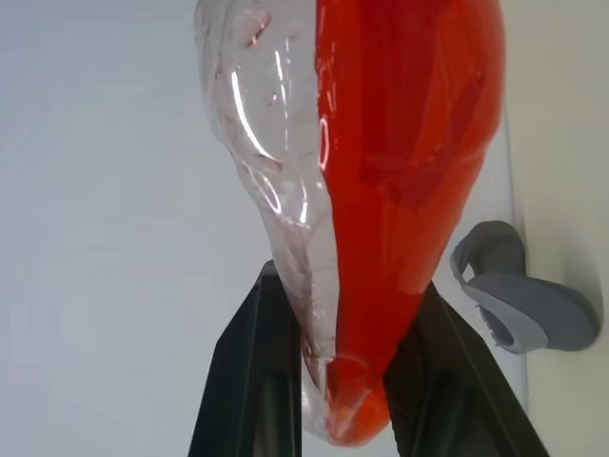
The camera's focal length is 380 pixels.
Question: Tell me which of point (516, 226) and point (591, 327) sits nearer to the lens.
Answer: point (591, 327)

Question: Tell me which of point (221, 396) and point (324, 427) sits nearer to the lens.
Answer: point (221, 396)

Question: depth from camera for point (265, 342)
Answer: approx. 61 millimetres

